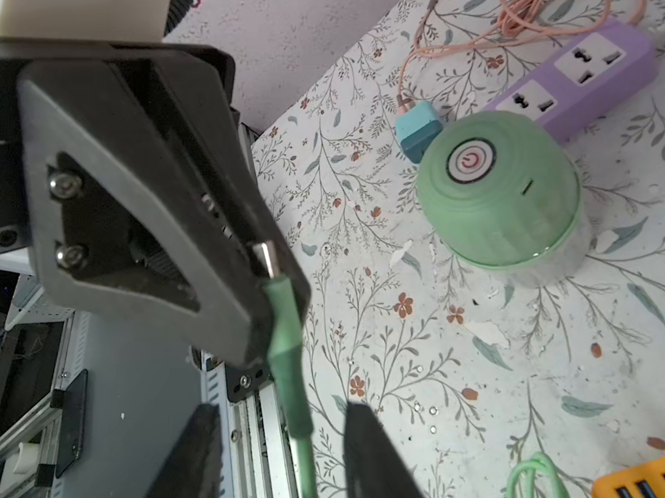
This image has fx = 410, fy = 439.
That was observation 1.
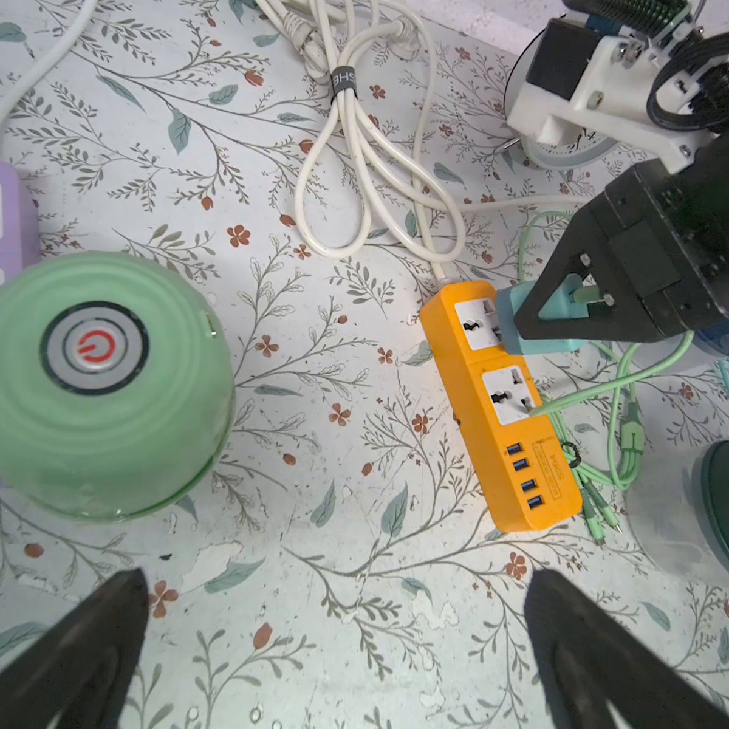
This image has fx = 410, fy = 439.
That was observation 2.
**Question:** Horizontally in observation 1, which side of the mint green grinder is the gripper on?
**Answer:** left

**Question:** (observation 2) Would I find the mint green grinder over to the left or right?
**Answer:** left

